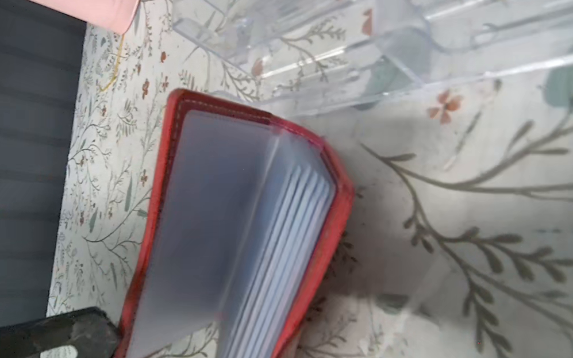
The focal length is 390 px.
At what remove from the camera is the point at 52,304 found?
526 millimetres

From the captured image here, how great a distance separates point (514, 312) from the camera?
10.6 cm

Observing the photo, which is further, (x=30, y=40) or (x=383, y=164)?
(x=30, y=40)

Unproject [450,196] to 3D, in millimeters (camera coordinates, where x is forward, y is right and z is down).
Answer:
(124, 52, 5)

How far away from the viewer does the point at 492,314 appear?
0.361 ft

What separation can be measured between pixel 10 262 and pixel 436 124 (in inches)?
25.49

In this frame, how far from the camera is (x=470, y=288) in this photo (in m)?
0.12

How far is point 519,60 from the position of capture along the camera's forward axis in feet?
0.37

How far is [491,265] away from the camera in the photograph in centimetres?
11.2

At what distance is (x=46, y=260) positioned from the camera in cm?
59.1

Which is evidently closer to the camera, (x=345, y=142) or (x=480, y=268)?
(x=480, y=268)

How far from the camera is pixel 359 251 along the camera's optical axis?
14.7 cm

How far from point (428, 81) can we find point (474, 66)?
0.01 meters

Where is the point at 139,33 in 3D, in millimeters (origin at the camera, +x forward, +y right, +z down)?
(374, -143, -131)

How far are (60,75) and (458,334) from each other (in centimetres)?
65.6

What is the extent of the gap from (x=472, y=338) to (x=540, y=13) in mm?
88

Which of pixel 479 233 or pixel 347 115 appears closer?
pixel 479 233
